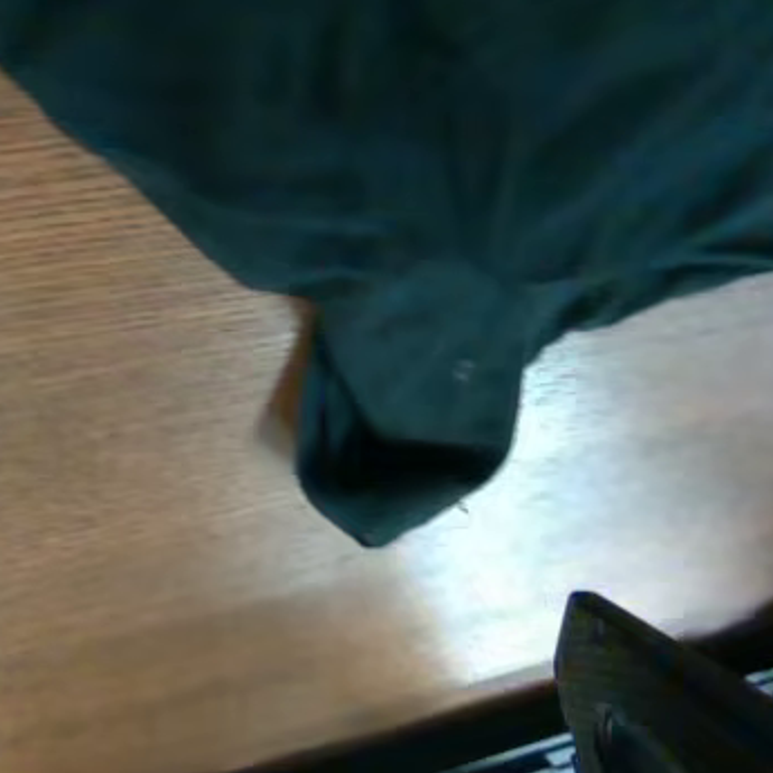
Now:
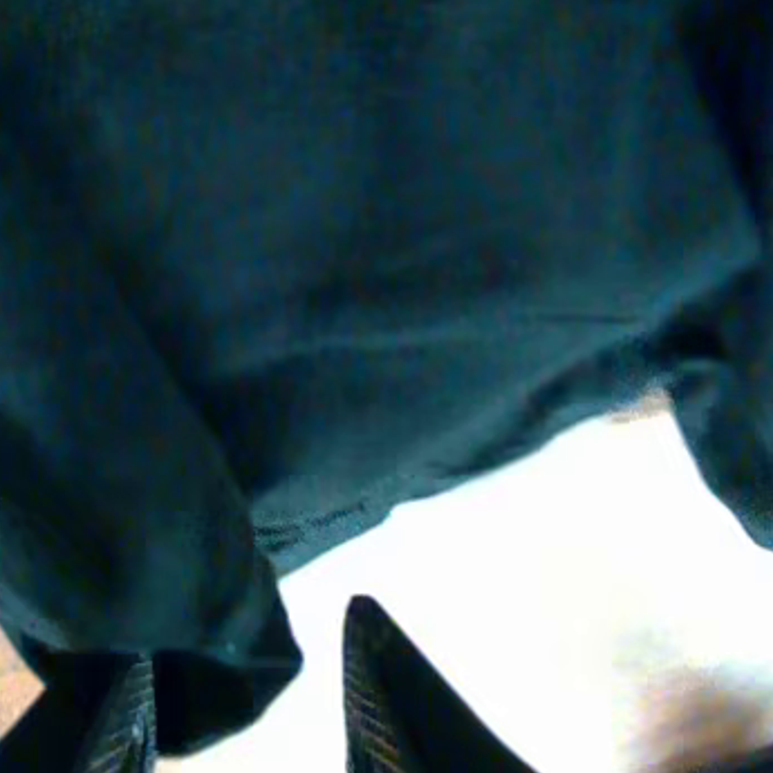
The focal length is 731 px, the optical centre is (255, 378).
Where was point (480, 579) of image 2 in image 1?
[635, 355]
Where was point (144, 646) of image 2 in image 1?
on the gripper
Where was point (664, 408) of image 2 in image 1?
hidden
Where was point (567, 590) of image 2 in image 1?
[705, 371]
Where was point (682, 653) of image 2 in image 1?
out of view
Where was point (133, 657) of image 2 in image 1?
on the gripper
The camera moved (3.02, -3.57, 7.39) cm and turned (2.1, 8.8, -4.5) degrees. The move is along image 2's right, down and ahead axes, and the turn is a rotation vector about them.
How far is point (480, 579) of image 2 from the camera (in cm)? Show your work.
Match in image 1: (635, 355)
Lens distortion: small
Without the rotation = (635, 355) rotated by (-2.1, -8.8, 4.5) degrees = (502, 406)
Parallax in y = 406 − 579 = -173 px
Pixels from centre = 406 − 378 = 28 px
Depth = (focal length × move down − pixels from centre × move ahead) / parallax = (731 × (-3.57) − 28 × 7.39) / (-173) = (-2609.67 − 206.92) / (-173) = -2816.59 / (-173) = 16.3 cm
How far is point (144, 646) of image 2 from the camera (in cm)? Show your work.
Match in image 1: it moves with the camera, so can't triangulate
Estimated depth ≈ 8.2 cm
